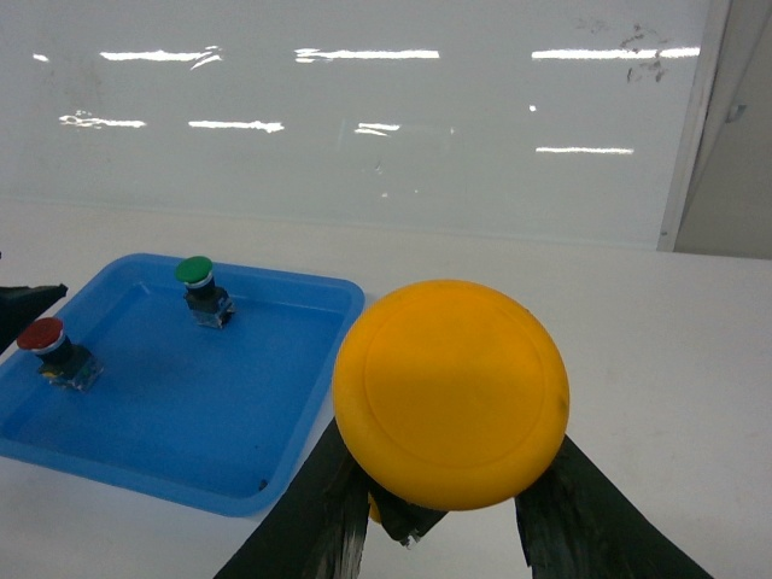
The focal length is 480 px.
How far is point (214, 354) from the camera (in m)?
0.494
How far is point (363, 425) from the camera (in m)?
0.070
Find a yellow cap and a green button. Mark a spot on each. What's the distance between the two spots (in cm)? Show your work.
Yellow cap: pixel (451, 382), depth ~ 7.2 cm
Green button: pixel (191, 270), depth ~ 47.7 cm
Gap in the image plane ~ 21.3 cm
Depth gap = 47.7 - 7.2 = 40.5 cm
Straight-line distance = sqrt(gap in the image plane**2 + depth gap**2) = sqrt(21.3**2 + 40.5**2) = 45.8 cm
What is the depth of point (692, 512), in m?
0.358
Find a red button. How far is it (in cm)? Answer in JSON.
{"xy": [44, 332], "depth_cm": 43.0}
